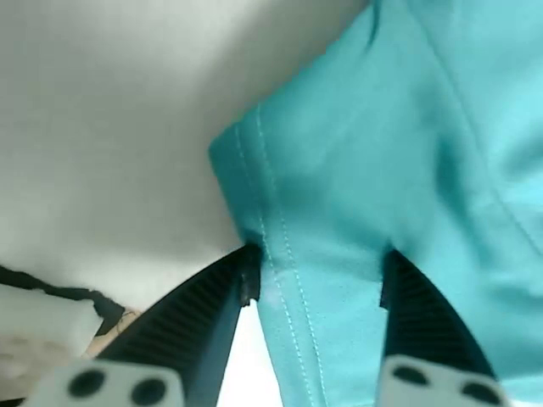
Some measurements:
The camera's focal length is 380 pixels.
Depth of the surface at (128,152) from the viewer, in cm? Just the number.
10.5
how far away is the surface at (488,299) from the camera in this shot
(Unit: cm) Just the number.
12.3
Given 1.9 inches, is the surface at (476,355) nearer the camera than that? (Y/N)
N.
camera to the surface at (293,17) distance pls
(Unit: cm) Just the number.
9.1
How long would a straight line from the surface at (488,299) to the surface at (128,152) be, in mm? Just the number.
118
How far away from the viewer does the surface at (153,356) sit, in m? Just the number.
0.083
